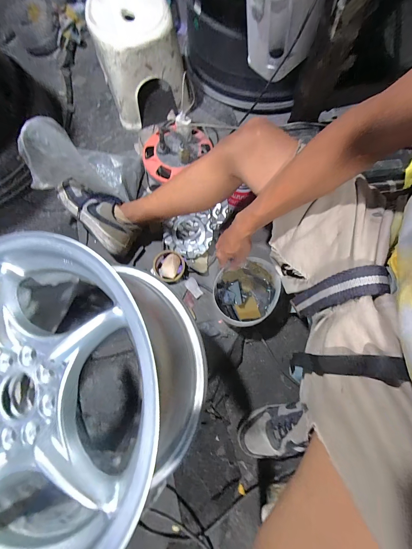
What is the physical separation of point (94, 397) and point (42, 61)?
1115 mm

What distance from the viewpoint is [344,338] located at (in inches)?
12.31

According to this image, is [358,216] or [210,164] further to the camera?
[210,164]

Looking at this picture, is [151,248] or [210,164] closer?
[210,164]

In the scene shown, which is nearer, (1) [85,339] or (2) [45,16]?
(1) [85,339]

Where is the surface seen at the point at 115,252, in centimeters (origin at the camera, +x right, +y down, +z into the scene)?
(-23.7, -5.9, 64.2)

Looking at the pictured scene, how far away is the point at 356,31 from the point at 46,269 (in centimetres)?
67.4

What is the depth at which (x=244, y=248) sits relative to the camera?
20.02 inches

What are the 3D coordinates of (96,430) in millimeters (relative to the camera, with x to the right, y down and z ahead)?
(-257, 366, 573)

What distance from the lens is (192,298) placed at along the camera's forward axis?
66.2 centimetres

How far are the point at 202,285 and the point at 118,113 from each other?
2.130 ft

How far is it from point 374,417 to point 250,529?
1.584 ft

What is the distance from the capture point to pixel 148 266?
0.701m

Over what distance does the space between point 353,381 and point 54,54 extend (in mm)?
1294

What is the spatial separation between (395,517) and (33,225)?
36.21 inches

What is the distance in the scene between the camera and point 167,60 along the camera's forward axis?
65.6cm

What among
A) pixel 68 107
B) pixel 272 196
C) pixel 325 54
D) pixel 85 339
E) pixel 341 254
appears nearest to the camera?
pixel 85 339

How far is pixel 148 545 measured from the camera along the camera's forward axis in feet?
1.699

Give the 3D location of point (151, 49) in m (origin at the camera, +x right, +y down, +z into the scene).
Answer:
(-0.138, -0.573, 0.622)

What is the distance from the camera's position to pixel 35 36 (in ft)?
2.763

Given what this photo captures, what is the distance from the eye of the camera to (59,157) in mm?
570

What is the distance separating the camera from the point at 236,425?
0.575m

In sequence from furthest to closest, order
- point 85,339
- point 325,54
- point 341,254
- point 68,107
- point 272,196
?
1. point 68,107
2. point 325,54
3. point 272,196
4. point 341,254
5. point 85,339
